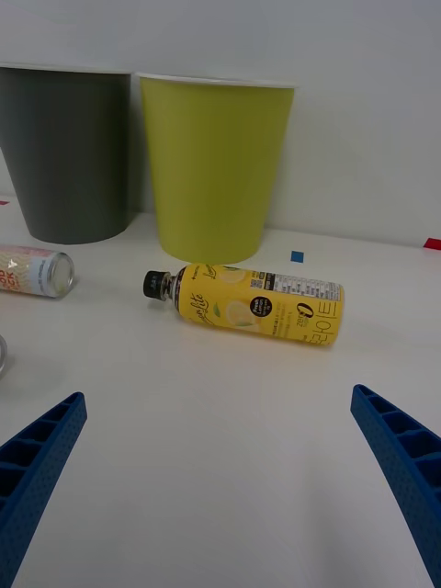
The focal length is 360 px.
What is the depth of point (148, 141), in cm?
46.3
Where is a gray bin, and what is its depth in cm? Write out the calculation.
Pixel: (65, 152)
Edges: (65, 71), (66, 243)
Apparent size = √((66 - 65)² + (243 - 71)²) = 172 px
Physical size ≈ 22.7 cm
Distance from the camera = focal length · physical size / apparent size = 360 · 22.7 / 172 = 47.5 cm
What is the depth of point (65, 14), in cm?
54.1
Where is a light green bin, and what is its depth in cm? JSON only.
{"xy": [213, 165], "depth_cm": 42.8}
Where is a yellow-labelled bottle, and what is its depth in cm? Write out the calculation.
Pixel: (249, 303)
Edges: (143, 284), (341, 317)
Apparent size = √((341 - 143)² + (317 - 284)²) = 201 px
Physical size ≈ 20.3 cm
Distance from the camera = focal length · physical size / apparent size = 360 · 20.3 / 201 = 36.4 cm
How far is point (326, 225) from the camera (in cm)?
63.0
